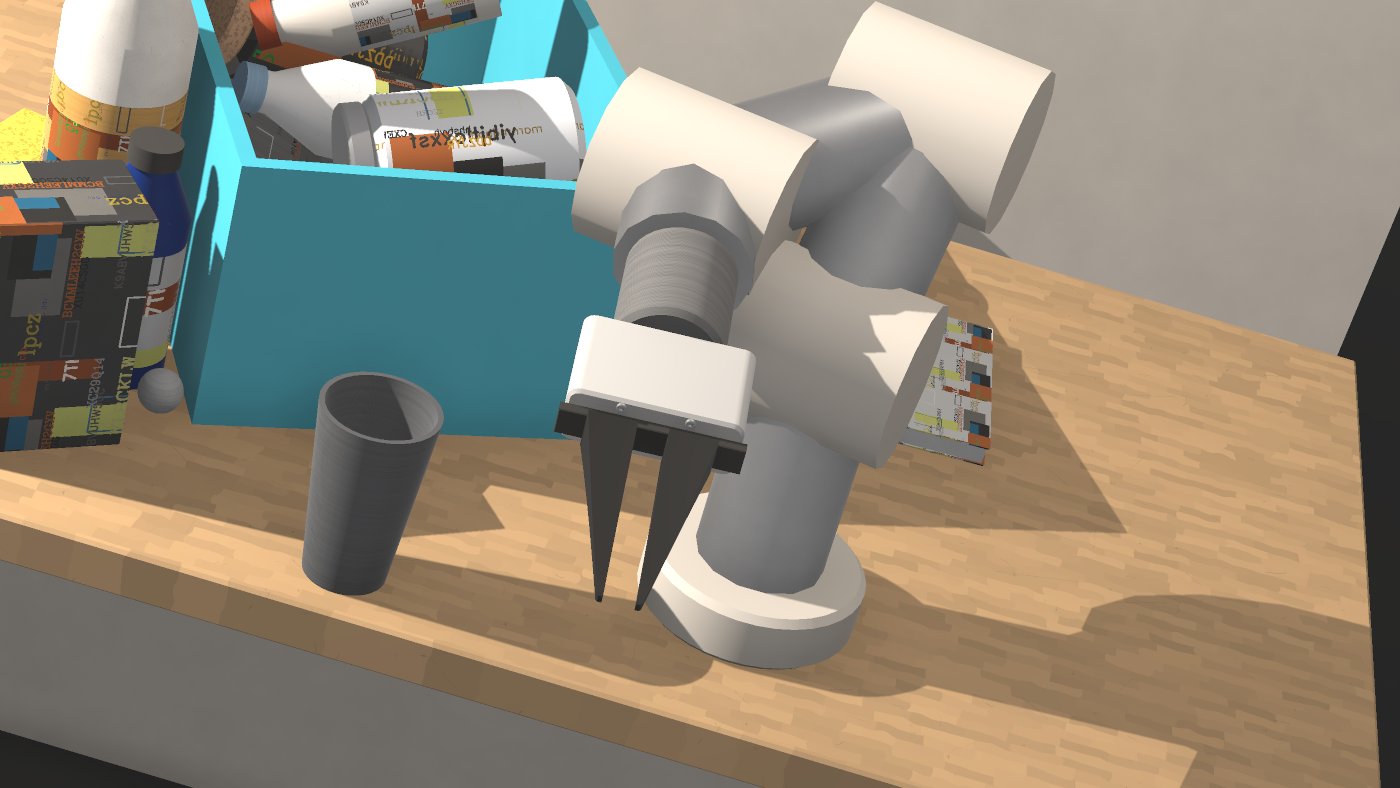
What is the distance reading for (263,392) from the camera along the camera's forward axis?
176.7 centimetres

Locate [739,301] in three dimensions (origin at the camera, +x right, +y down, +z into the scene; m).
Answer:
(0.020, -0.048, 1.611)

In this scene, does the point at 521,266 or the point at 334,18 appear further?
the point at 334,18

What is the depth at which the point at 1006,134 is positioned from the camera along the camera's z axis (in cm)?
163.8

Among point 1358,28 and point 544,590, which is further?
point 1358,28

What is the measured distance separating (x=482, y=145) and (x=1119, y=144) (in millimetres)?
627

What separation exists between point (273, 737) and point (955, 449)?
2.988 ft

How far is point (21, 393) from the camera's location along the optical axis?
5.517 feet

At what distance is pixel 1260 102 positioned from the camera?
2.220 metres

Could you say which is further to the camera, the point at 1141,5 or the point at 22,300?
the point at 1141,5

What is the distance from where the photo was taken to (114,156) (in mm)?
1758

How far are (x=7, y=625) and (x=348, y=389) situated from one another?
106.7cm

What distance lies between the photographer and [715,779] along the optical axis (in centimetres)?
259.1

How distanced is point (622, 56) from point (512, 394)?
52.4cm

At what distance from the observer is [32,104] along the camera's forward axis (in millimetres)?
2024

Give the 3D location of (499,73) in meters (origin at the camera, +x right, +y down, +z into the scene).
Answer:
(-0.134, -0.214, 2.088)

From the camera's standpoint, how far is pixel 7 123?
1930 millimetres
